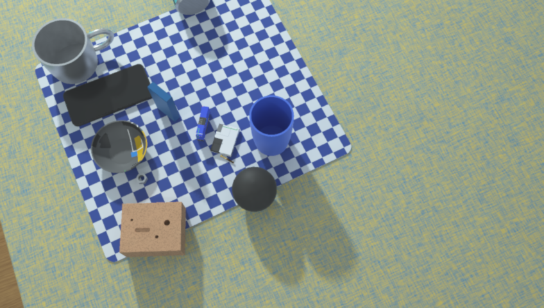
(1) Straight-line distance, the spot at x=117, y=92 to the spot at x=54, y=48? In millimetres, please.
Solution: 145
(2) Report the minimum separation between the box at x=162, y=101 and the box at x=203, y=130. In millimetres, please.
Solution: 39
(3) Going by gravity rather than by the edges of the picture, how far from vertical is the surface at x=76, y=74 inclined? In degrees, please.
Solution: 4
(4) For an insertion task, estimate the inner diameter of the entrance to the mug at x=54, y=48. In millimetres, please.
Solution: 85
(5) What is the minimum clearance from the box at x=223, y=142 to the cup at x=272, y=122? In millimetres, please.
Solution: 29
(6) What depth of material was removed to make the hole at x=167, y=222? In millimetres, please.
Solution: 14
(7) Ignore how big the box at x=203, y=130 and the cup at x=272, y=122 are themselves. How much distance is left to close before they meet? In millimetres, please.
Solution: 83
